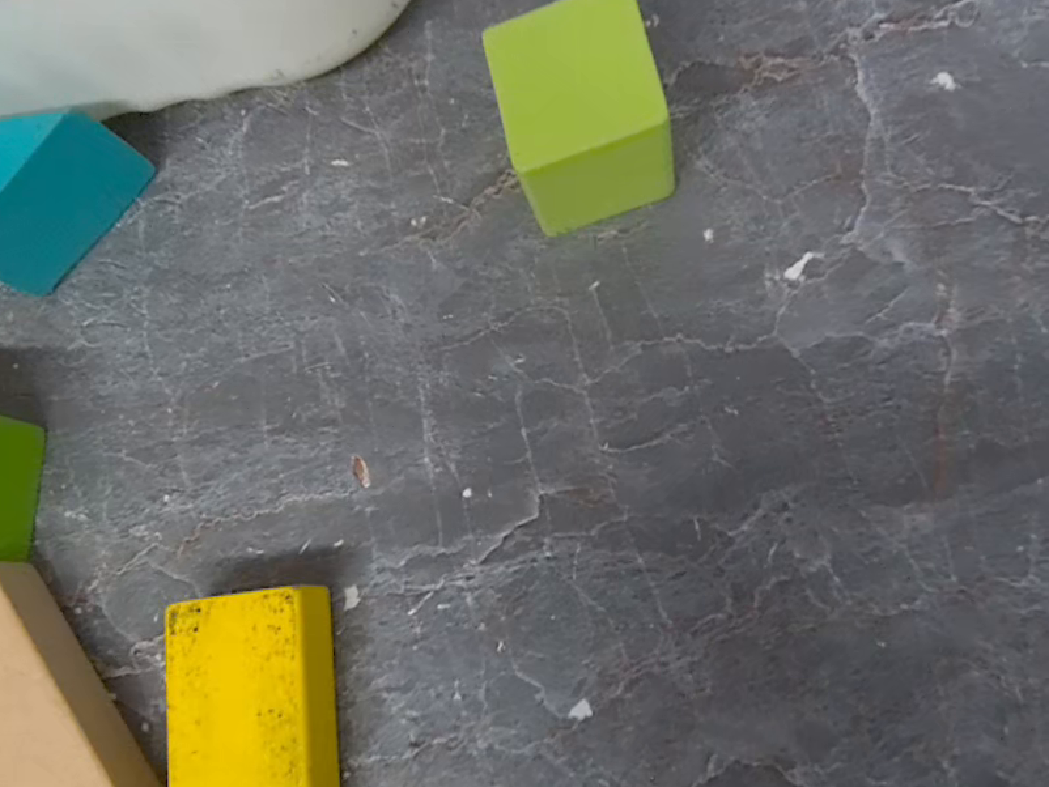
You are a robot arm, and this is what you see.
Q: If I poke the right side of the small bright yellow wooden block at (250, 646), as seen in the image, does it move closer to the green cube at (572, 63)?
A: no
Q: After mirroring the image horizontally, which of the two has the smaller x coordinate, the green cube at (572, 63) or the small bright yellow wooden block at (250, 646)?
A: the green cube
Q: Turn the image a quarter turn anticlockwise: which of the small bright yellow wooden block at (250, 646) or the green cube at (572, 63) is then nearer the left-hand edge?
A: the green cube
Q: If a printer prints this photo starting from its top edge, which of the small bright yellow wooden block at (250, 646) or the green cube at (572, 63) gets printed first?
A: the green cube
